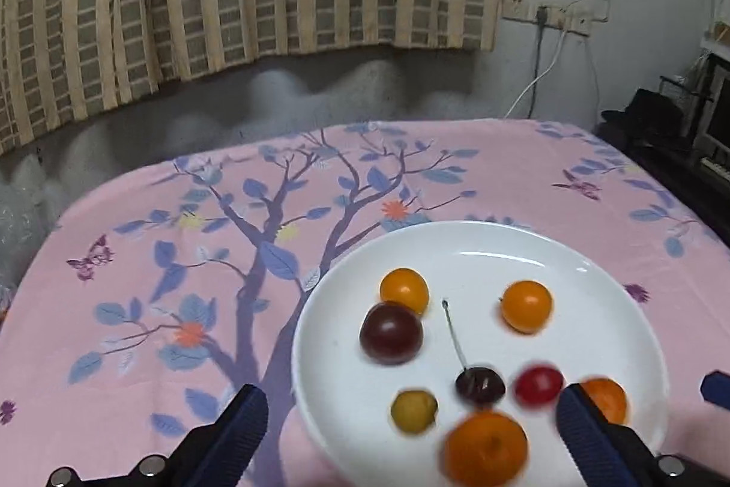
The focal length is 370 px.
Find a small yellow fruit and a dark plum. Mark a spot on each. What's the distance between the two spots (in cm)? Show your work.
Small yellow fruit: pixel (414, 411), depth ≈ 20.0 cm
Dark plum: pixel (391, 333), depth ≈ 22.6 cm
Difference across the image ≈ 4.4 cm
Depth difference = 22.6 - 20.0 = 2.6 cm
Distance = sqrt(difference across the image^2 + depth difference^2) = sqrt(4.4^2 + 2.6^2) = 5.1 cm
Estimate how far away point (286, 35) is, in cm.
65.9
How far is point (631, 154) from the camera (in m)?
1.01
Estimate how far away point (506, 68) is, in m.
0.92
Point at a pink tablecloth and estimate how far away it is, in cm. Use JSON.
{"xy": [176, 265], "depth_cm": 30.0}
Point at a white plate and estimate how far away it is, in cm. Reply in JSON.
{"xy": [613, 308], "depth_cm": 26.8}
